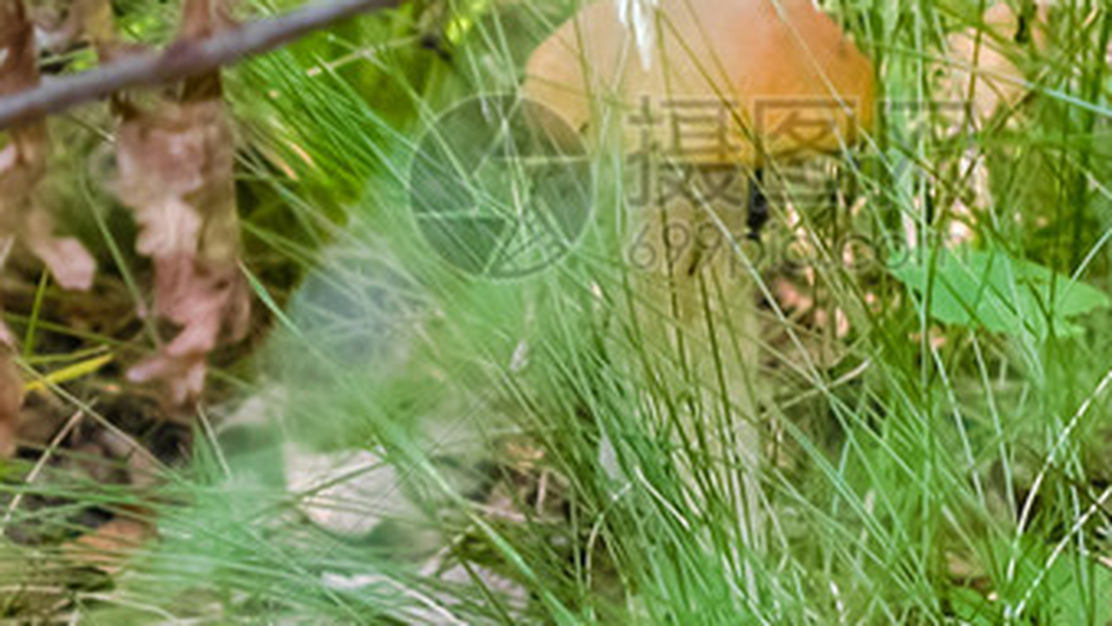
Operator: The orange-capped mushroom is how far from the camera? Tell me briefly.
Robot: The estimated depth of the orange-capped mushroom from the camera is 30.4 inches.
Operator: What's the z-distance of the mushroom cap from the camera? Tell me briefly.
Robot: From the viewpoint of this photo, the mushroom cap is 29.6 inches away.
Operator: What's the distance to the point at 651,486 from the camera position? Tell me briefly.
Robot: The z-distance from the camera to the point at 651,486 is 27.0 inches.
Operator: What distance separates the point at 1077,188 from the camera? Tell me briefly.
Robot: From the viewpoint of this photo, the point at 1077,188 is 30.4 inches away.
